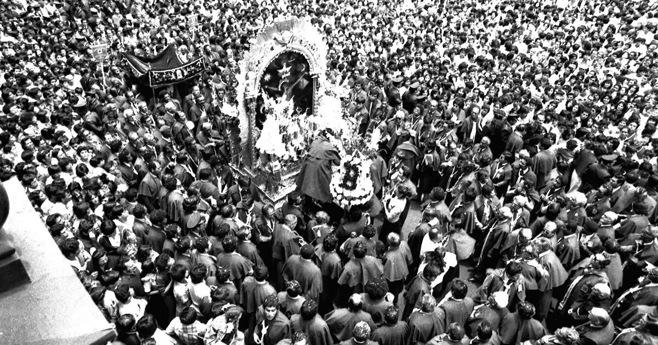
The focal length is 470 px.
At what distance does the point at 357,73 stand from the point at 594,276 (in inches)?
362

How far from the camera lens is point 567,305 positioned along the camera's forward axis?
7.61m

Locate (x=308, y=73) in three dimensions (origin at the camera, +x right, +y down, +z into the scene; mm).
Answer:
(-492, -2444, 11477)

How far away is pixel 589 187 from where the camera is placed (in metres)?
10.1

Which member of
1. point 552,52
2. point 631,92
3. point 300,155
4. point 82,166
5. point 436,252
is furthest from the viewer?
point 552,52

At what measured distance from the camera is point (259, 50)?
10352 mm

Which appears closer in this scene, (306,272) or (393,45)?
(306,272)

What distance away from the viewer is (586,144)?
411 inches

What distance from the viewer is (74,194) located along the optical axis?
26.5ft

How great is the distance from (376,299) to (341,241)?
7.22 feet

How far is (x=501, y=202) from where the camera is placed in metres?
10.1

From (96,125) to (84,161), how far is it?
211cm

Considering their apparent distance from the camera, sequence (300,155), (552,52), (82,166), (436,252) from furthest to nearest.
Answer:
(552,52) → (300,155) → (82,166) → (436,252)

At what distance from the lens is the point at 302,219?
900cm

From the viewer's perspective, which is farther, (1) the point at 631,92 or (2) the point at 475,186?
(1) the point at 631,92

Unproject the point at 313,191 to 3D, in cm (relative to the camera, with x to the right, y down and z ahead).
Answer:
(-32, 41, 977)

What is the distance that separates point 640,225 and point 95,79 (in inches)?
532

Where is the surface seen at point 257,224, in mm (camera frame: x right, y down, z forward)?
(-1257, 927, 8273)

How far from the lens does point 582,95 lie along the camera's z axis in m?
13.2

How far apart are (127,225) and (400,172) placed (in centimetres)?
513

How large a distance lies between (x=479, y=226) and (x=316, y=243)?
119 inches

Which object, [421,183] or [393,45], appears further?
[393,45]

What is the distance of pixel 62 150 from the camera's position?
9.46 meters
